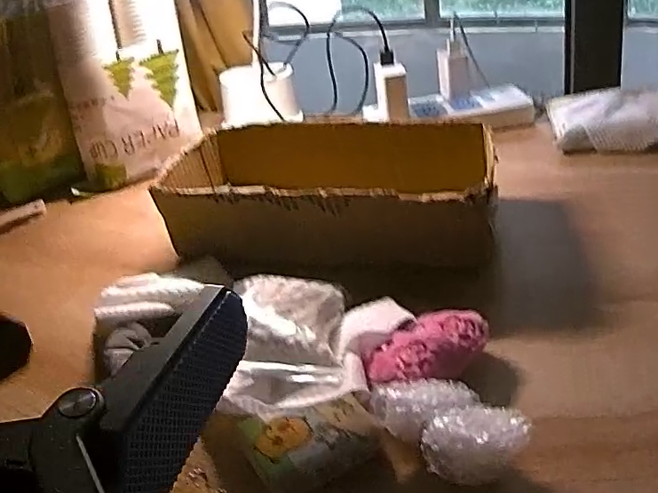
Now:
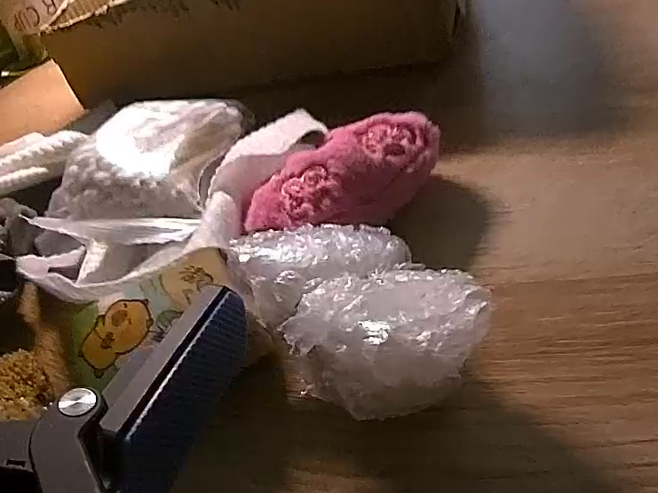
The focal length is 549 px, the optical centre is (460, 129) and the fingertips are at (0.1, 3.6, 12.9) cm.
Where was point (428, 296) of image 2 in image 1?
[501, 420]
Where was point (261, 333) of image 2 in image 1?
[383, 438]
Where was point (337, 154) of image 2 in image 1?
[431, 337]
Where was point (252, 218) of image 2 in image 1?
[376, 372]
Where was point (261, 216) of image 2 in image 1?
[384, 371]
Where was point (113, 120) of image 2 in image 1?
[248, 286]
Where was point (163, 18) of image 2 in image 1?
[275, 209]
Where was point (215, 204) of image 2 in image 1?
[349, 361]
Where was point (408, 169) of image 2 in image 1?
[472, 348]
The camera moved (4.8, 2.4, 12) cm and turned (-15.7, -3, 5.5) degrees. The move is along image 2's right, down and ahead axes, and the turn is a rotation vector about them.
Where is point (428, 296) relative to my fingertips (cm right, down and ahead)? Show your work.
Same point in image 1: (501, 420)
Lens distortion: too large to triangulate
Estimated depth: about 12.3 cm
Right of the camera: about -0.7 cm
Down from the camera: about 3.9 cm
Offset = (right, down, depth) - fingertips = (-0.7, 3.9, 12.3) - (0.1, 3.6, 12.9) = (-0.8, 0.3, -0.6) cm
Between the fingers? yes
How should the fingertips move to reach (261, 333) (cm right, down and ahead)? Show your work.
Same point in image 1: (383, 438)
Lens distortion: significant, but it mostly cancels in the depth
Without the rotation = (383, 438) rotated by (15.7, 3, -5.5) degrees = (439, 266)
Shift in x = 439 - 261 = 178 px
Pixels from centre = 439 - 460 = -21 px
Depth = (focal length * move right - pixels from centre * move ahead) / shift = (549 * 4.8 - (-21) * 12) / 178 = (2635.2 - (-252)) / 178 = 2887.2 / 178 = 16.2 cm
Right of the camera: about -6.5 cm
Down from the camera: about 6.7 cm
Offset = (right, down, depth) - fingertips = (-6.5, 6.7, 16.2) - (0.1, 3.6, 12.9) = (-6.6, 3.1, 3.3) cm
Between the fingers? no
